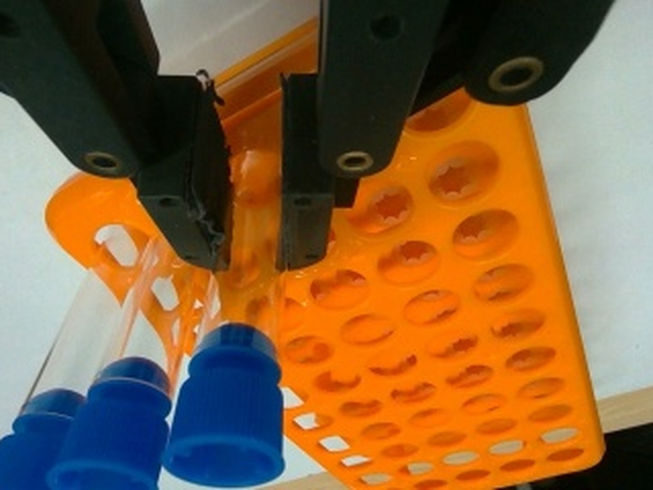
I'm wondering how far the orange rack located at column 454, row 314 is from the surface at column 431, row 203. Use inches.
That's roughly 1.9 inches.
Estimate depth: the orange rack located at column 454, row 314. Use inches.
5.9 inches or so.
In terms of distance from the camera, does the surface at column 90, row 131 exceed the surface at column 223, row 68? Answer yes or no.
No.
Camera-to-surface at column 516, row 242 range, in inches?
I'd estimate 5.1 inches.
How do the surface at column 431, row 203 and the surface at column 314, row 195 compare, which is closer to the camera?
It's the surface at column 314, row 195.
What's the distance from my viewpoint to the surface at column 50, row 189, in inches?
The camera is 6.4 inches from the surface at column 50, row 189.
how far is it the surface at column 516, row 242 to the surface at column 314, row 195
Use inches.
Close to 3.1 inches.
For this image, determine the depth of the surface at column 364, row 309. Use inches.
Roughly 5.7 inches from the viewpoint.
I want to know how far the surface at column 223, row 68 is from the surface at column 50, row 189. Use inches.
They're about 3.3 inches apart.
